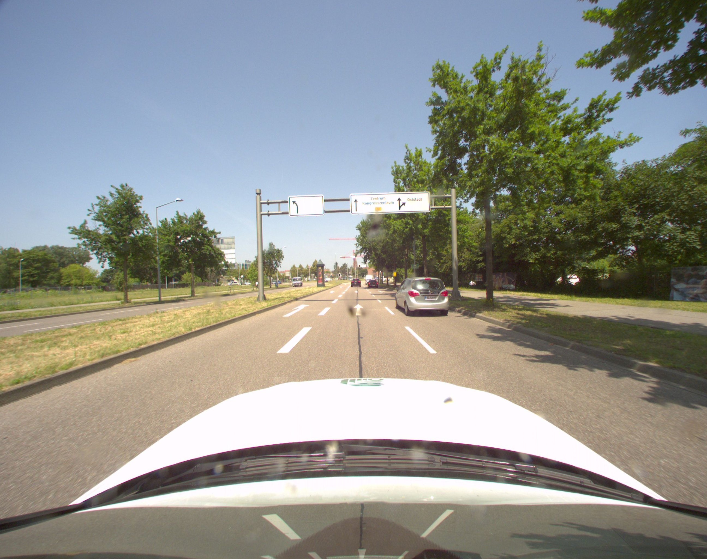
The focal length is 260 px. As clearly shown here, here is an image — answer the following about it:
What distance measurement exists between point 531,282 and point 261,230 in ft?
71.6

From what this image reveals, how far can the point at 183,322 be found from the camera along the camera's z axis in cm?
890

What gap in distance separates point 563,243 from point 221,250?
1395 inches

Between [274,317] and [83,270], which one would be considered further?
[83,270]

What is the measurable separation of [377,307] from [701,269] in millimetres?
15688

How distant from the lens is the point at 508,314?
9.12 m

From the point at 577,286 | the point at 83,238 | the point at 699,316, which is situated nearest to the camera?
the point at 699,316

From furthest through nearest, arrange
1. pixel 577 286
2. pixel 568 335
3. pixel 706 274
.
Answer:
pixel 577 286 → pixel 706 274 → pixel 568 335

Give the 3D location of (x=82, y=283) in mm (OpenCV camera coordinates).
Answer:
(-79895, 1502, 76688)

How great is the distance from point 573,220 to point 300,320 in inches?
690

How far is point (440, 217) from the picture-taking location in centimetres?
1973

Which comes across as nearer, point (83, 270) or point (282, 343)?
point (282, 343)

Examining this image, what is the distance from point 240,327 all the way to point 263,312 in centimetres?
401

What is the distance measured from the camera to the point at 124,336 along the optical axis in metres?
6.72

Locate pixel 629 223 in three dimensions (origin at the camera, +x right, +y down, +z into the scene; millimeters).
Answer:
(13708, -2731, 13374)

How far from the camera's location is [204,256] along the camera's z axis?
34065 millimetres

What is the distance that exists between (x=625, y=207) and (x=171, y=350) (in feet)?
67.1

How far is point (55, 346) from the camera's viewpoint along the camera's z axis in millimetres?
5638

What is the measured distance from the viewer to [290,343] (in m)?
6.31

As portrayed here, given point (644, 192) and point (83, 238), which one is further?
point (83, 238)

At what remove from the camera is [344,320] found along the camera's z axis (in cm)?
975

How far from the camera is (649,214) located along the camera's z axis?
48.6 ft

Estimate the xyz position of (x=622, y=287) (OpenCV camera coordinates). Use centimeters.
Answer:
(1616, 57, 1620)
